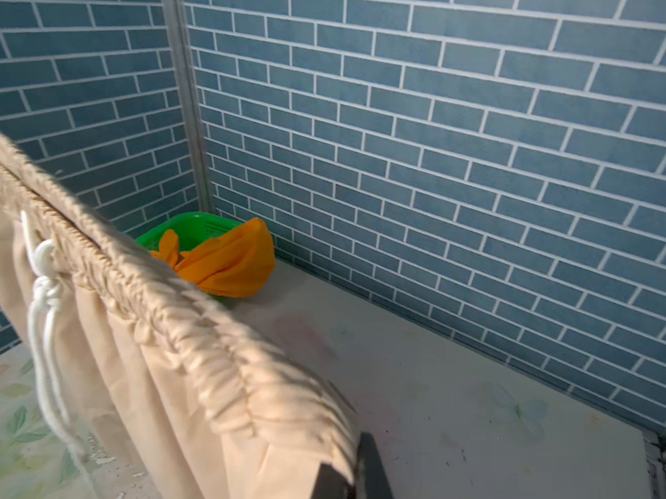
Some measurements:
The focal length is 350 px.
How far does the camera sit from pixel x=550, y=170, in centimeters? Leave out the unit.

54.0

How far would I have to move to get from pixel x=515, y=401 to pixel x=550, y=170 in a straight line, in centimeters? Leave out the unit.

41.6

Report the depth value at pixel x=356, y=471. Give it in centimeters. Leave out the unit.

7.7

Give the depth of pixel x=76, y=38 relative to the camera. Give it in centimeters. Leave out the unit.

68.1

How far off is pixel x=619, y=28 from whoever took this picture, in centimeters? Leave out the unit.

42.6

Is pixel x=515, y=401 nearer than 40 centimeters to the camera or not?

Nope.

